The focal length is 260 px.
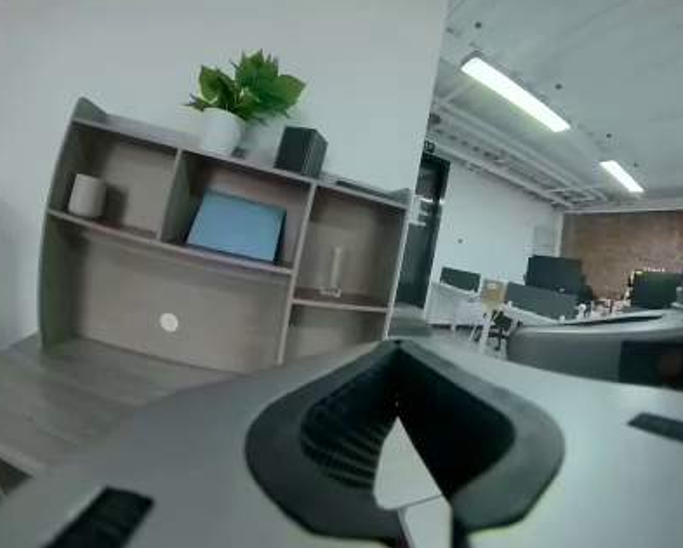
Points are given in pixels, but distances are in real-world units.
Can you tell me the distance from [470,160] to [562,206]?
2827 millimetres

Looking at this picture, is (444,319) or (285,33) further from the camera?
(444,319)

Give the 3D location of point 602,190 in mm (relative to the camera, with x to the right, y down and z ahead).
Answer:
(4590, -1268, 3077)

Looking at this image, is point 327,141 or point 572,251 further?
point 572,251

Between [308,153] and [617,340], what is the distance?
2.009 ft

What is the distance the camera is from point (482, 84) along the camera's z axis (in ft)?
6.112

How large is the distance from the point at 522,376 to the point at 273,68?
710mm

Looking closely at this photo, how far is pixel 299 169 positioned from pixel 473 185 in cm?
405.3

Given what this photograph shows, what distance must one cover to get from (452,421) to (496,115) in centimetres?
337.1

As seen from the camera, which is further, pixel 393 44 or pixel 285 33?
pixel 393 44

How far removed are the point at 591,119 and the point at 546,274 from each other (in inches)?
72.54

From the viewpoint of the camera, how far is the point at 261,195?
687 mm

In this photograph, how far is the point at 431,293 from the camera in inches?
150.48

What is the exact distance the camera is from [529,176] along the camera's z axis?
141.82 inches

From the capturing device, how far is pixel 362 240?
776mm

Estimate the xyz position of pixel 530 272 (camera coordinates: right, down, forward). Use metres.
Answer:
(1.955, 0.062, 2.320)

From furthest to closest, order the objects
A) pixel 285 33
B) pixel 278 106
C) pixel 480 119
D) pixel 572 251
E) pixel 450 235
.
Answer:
pixel 572 251
pixel 450 235
pixel 480 119
pixel 285 33
pixel 278 106

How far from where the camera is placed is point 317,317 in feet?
2.574

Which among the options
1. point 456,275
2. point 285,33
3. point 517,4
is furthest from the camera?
point 456,275

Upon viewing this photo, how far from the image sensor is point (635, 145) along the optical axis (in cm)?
170.2

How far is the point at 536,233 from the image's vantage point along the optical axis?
420.7 cm

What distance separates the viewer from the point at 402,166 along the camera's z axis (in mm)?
760

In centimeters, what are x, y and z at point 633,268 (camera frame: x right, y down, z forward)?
(502.4, 23.0, 294.0)
